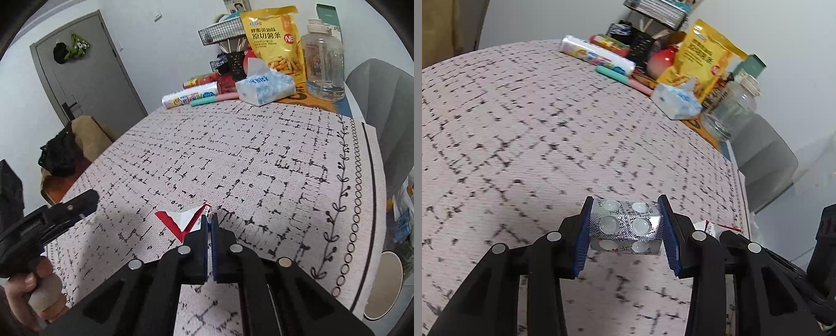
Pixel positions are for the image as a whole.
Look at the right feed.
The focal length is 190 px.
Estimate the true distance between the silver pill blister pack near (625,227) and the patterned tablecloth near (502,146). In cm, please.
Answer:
About 16.0 cm, straight-line.
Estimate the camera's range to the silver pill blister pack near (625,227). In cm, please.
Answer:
Its depth is about 10.8 cm.
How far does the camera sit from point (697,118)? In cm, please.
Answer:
Looks like 58.8 cm.
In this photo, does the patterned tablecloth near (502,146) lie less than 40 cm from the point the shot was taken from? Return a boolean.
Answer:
true
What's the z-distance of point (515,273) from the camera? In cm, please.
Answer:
Somewhere near 6.3 cm.
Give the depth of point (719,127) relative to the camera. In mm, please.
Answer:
Depth: 527 mm.
